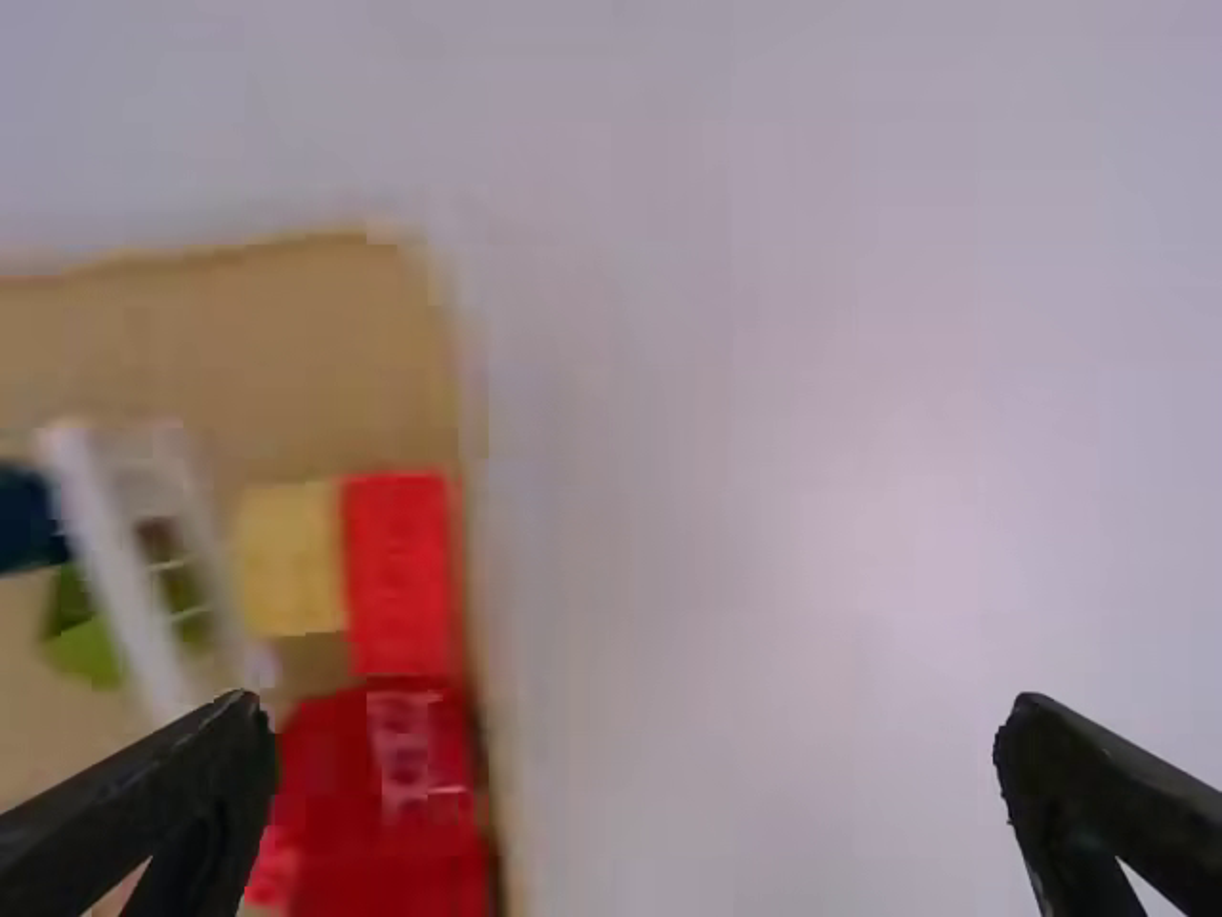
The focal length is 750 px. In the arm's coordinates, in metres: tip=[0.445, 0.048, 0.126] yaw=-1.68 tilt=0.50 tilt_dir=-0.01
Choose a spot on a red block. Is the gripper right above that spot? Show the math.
Red block: pixel (400, 574)
Where the gripper would land: (655, 588)
Gap right in the image ≈ -0.079 m
Gap up in the image ≈ 0.006 m
Image right, in the arm's axes = (cos(yaw), sin(yaw)) = (cos(-1.68), sin(-1.68)) = (-0.109, -0.994)
Image up, in the arm's axes = (-sin(yaw), cos(yaw)) = (0.994, -0.109)
Move = gap right * image right + gap up * image up = -0.079 * (-0.109, -0.994) + 0.006 * (0.994, -0.109) = (0.015, 0.078) m
New position = tip + move = (0.445, 0.048) + (0.015, 0.078) = (0.460, 0.126) m
Length of the move = sqrt(0.015^2 + 0.078^2) = 0.079 m
Lined up (within 0.02 m)? 0.079 >= 0.02, so no
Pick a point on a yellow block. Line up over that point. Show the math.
Yellow block: pixel (291, 558)
Where the gripper would land: (655, 588)
Gap right in the image ≈ -0.112 m
Gap up in the image ≈ 0.012 m
Image right, in the arm's axes = (cos(yaw), sin(yaw)) = (cos(-1.68), sin(-1.68)) = (-0.109, -0.994)
Image up, in the arm's axes = (-sin(yaw), cos(yaw)) = (0.994, -0.109)
Move = gap right * image right + gap up * image up = -0.112 * (-0.109, -0.994) + 0.012 * (0.994, -0.109) = (0.024, 0.110) m
New position = tip + move = (0.445, 0.048) + (0.024, 0.110) = (0.469, 0.158) m
Length of the move = sqrt(0.024^2 + 0.110^2) = 0.113 m
Lined up to begin with (within 0.02 m)? 0.113 >= 0.02, so no
